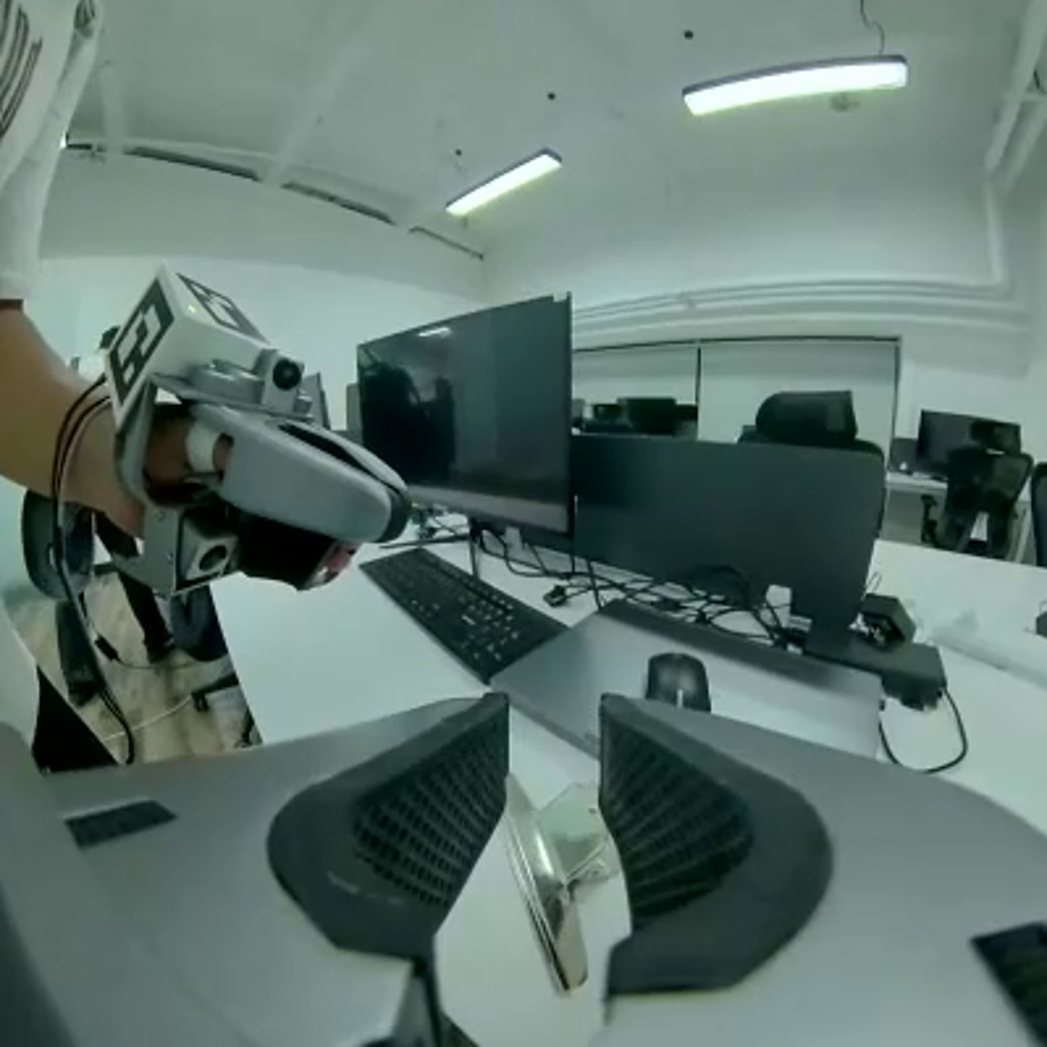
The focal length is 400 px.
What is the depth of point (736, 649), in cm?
43.3
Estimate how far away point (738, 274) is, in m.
2.82
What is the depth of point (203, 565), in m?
0.17
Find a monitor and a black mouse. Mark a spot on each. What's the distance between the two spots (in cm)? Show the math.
Monitor: at (460, 400), depth ≈ 68.9 cm
Black mouse: at (678, 680), depth ≈ 33.8 cm
Gap across the image ≈ 44.7 cm
Depth gap = 68.9 - 33.8 = 35.1 cm
Total distance = √(gap across the image² + depth gap²) = √(44.7² + 35.1²) = 56.8 cm
